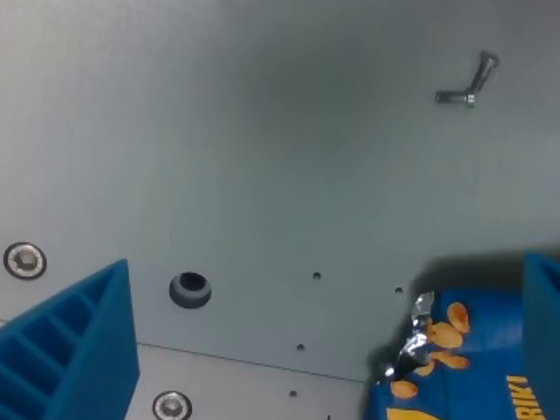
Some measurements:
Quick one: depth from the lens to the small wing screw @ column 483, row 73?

Approximately 0.383 m

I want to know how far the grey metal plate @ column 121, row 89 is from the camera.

Approximately 0.394 m

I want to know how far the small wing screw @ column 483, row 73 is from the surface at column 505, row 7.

Approximately 0.027 m

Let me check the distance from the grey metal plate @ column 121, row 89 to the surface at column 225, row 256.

Approximately 0.084 m

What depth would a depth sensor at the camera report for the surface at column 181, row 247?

Approximately 0.422 m

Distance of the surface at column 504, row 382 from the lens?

Approximately 0.394 m

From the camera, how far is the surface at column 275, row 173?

Approximately 0.407 m

